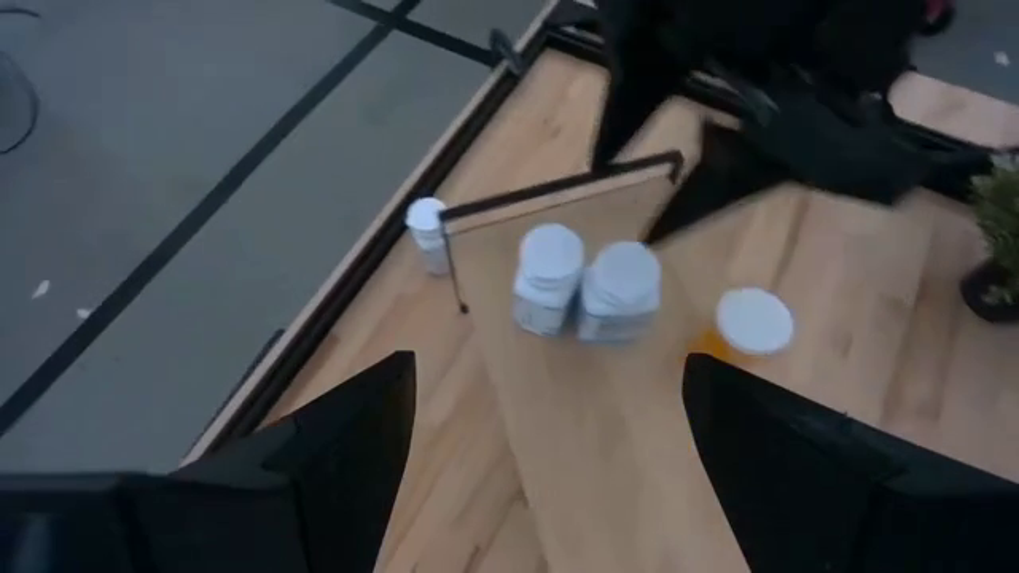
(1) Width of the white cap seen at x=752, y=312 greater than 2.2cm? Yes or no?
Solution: Yes.
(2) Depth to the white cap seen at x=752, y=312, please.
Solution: 31.0cm.
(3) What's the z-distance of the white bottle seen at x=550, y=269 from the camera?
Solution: 31.0cm.
